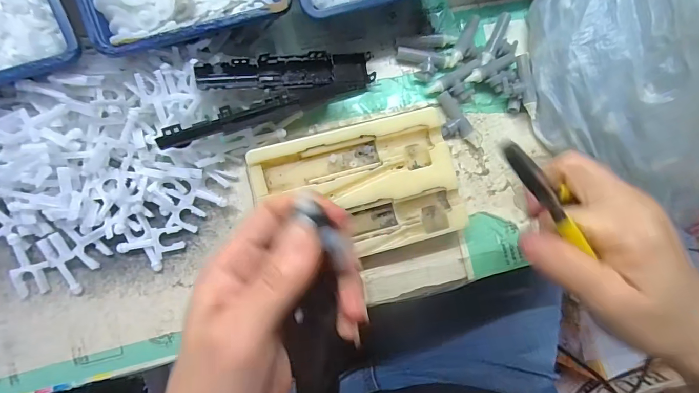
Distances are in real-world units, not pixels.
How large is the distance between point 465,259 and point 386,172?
0.091 meters

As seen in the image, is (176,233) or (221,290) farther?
(176,233)

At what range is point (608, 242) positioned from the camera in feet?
0.591

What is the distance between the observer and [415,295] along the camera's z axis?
0.933 feet

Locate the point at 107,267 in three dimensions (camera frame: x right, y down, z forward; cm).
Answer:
(-16.2, 4.8, 25.9)

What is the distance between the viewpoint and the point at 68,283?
251mm

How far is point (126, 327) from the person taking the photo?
0.844 feet

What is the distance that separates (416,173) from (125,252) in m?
0.203

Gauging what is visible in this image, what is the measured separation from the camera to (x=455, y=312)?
420 millimetres

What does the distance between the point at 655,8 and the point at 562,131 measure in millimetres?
91

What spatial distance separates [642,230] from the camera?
176mm

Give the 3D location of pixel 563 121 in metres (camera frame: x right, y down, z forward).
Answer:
(0.159, -0.056, 0.286)

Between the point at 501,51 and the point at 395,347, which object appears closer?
the point at 501,51

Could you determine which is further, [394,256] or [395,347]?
[395,347]

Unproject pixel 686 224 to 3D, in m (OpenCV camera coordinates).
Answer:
(0.241, 0.020, 0.276)

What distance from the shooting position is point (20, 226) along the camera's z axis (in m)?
0.247

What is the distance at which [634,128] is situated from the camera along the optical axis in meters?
0.262

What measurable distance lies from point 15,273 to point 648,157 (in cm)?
42.4

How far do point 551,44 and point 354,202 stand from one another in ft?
0.606

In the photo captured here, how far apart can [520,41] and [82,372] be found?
40.2 centimetres

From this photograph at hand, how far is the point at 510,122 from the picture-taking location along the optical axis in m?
0.305

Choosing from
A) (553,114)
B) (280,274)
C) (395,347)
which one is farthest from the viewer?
(395,347)

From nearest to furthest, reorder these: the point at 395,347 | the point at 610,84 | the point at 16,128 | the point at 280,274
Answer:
1. the point at 280,274
2. the point at 16,128
3. the point at 610,84
4. the point at 395,347
